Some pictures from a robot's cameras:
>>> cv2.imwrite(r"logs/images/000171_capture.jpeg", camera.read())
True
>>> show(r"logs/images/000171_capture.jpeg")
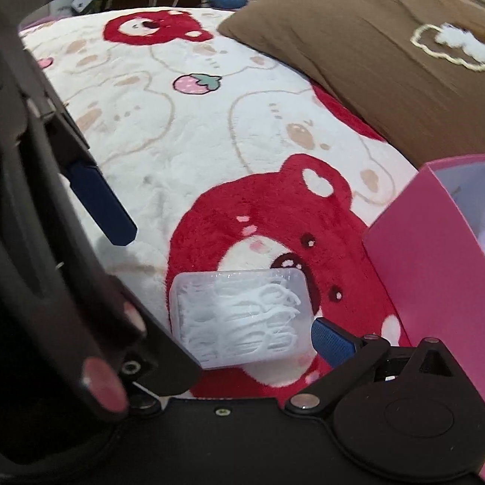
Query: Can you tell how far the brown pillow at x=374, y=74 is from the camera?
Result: 29.5 centimetres, roughly.
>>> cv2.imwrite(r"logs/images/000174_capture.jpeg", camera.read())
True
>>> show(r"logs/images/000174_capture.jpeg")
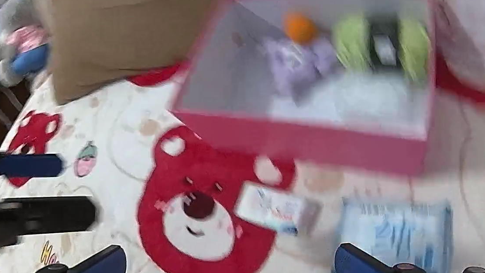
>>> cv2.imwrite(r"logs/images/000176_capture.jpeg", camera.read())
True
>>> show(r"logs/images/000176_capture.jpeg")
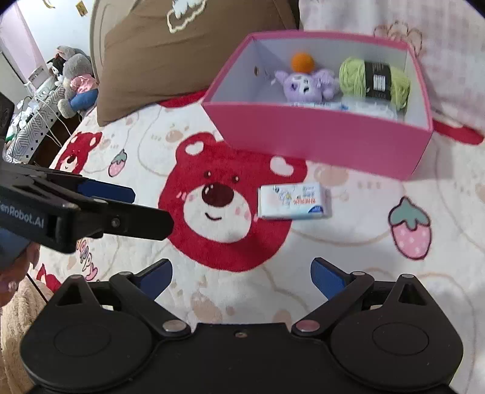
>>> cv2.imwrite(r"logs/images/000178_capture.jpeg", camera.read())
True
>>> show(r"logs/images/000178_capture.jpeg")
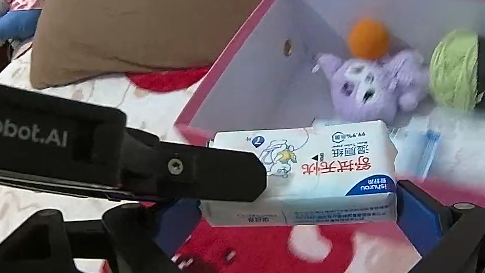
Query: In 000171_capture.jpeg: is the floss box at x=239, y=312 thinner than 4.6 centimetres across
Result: no
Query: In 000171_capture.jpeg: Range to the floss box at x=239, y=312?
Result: Approximately 16.7 centimetres.
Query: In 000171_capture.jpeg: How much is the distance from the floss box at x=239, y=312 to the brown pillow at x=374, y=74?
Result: roughly 39.0 centimetres
